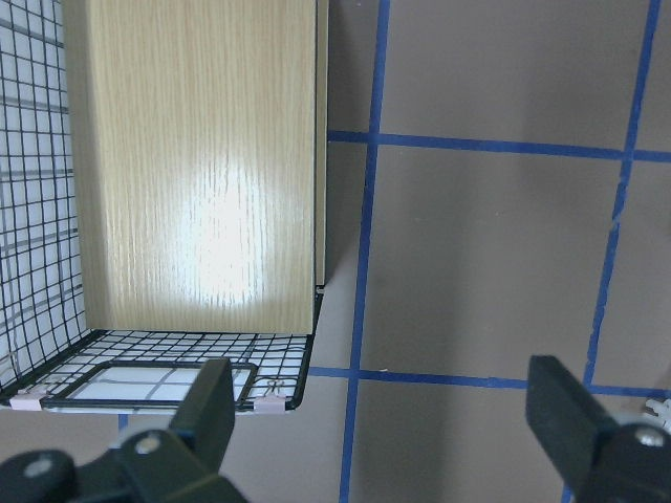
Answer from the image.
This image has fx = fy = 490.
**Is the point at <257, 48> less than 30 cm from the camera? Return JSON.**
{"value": false}

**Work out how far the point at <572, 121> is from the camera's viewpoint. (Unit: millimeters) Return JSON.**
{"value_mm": 451}

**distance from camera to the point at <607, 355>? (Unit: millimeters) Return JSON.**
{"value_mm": 494}

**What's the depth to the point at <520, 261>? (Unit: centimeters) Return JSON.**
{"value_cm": 47.7}

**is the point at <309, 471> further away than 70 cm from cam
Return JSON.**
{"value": false}

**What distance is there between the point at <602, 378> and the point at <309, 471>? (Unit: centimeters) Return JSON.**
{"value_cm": 31.8}

